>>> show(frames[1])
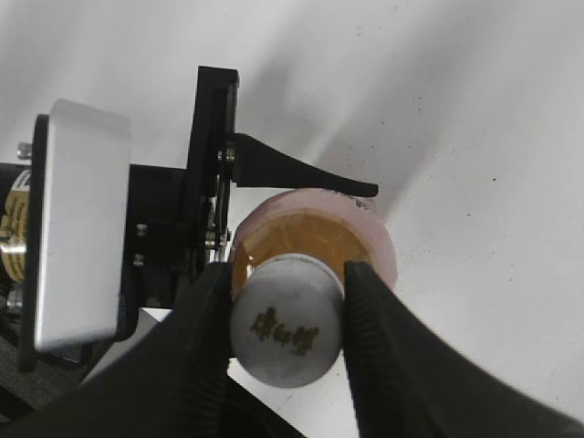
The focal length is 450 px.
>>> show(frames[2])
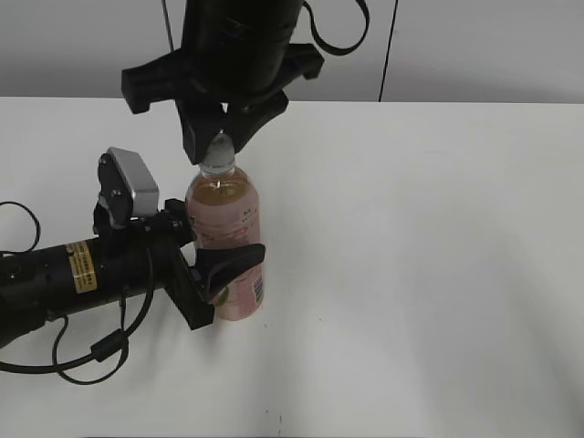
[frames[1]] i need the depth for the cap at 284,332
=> 11.1 cm.
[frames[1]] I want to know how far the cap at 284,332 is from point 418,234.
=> 22.3 cm.
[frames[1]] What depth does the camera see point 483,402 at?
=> 6.3 cm.
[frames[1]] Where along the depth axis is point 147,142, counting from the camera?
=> 34.4 cm.
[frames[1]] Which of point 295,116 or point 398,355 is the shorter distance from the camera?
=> Point 398,355.
